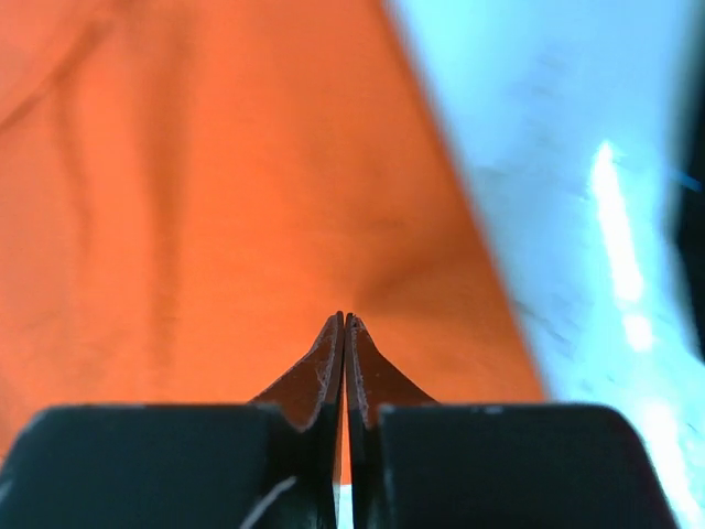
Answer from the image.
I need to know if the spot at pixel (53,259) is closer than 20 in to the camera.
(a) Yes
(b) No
a

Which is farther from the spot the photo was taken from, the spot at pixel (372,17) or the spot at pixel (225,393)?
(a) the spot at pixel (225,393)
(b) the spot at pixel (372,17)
a

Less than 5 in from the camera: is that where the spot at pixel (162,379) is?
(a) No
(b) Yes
a

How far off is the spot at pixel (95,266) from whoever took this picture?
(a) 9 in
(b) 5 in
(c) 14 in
a

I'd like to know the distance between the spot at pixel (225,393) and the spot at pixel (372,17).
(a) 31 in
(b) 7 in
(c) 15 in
b

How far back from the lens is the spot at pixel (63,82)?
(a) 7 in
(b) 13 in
a

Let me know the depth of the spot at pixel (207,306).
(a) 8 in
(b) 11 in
a

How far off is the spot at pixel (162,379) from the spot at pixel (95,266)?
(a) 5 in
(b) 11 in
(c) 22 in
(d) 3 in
d

